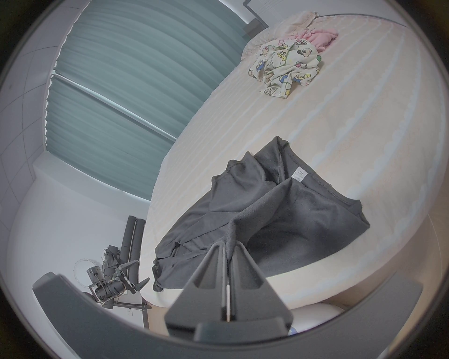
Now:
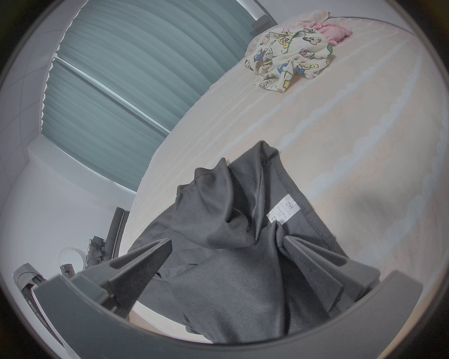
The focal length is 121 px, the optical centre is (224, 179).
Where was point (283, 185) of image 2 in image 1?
[294, 162]
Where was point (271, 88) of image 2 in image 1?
[275, 95]
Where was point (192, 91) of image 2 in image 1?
[194, 98]
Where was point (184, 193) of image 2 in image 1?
[219, 182]
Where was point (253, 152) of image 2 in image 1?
[272, 144]
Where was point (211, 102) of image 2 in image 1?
[218, 107]
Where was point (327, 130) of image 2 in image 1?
[318, 125]
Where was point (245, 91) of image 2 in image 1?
[252, 97]
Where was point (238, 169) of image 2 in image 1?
[262, 156]
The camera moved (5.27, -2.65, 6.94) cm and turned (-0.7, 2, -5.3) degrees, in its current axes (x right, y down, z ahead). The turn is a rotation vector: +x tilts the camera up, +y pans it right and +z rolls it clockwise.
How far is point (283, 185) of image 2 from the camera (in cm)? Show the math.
Match in image 1: (294, 162)
Lens distortion: too large to triangulate
Depth ≈ 12.1 cm
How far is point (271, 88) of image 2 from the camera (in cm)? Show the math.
Match in image 1: (275, 95)
Lens distortion: too large to triangulate
Depth ≈ 22.7 cm
